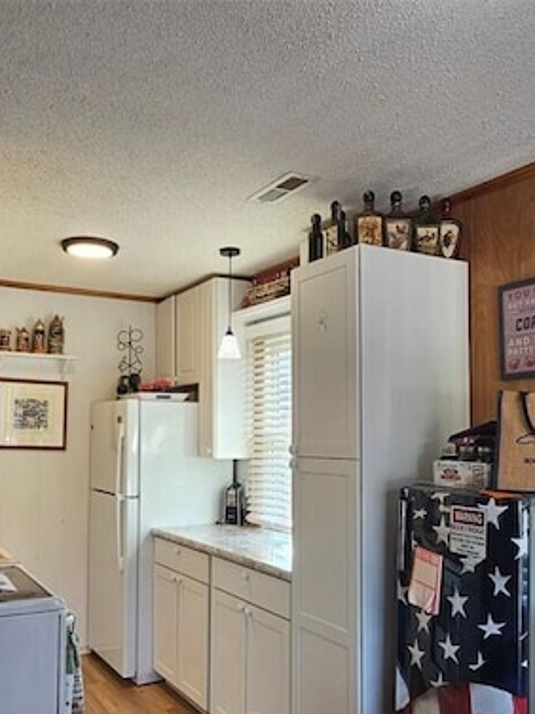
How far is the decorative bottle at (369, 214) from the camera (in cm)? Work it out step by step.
Endpoints: (368, 190), (369, 245)
Physical size ≈ 21.1 cm
Size in the image = √((369 - 368)² + (245 - 190)²) = 55 px
Focal length ≈ 690 px
Depth = focal length × physical size / size in the image = 690 × 21.1 / 55 = 264.7 cm
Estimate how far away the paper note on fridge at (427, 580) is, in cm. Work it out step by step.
Endpoints: (428, 549), (423, 612)
Physical size ≈ 20.1 cm
Size in the image = √((428 - 423)² + (612 - 549)²) = 63 px
Depth = focal length × physical size / size in the image = 690 × 20.1 / 63 = 220.1 cm
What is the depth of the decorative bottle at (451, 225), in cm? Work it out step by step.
Endpoints: (450, 198), (450, 259)
Physical size ≈ 23.6 cm
Size in the image = 259 - 198 = 61 px
Depth = focal length × physical size / size in the image = 690 × 23.6 / 61 = 267.0 cm
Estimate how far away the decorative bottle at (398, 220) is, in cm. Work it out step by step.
Endpoints: (398, 190), (398, 250)
Physical size ≈ 22.9 cm
Size in the image = 250 - 190 = 60 px
Depth = focal length × physical size / size in the image = 690 × 22.9 / 60 = 263.3 cm
